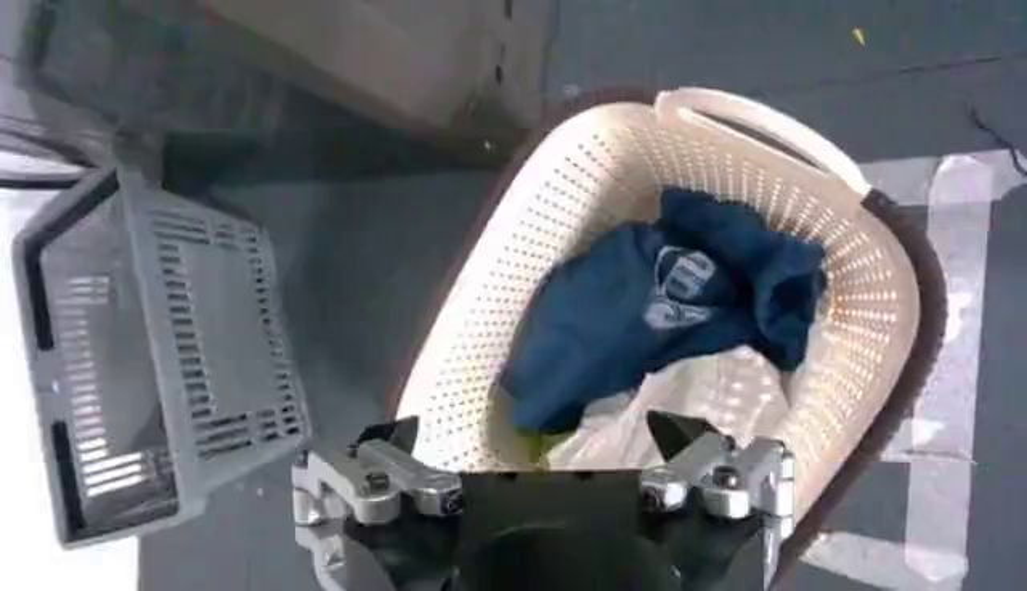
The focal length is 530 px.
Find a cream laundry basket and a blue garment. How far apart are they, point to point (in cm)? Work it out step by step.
Cream laundry basket: pixel (629, 148), depth ≈ 38.2 cm
Blue garment: pixel (700, 283), depth ≈ 41.5 cm
Offset across the image ≈ 11.5 cm
Depth offset = 41.5 − 38.2 = 3.3 cm
Straight-line distance = √(offset across the image² + depth offset²) = √(11.5² + 3.3²) = 12.0 cm
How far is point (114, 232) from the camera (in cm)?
60.7
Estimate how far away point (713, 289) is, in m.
0.416
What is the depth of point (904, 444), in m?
0.416
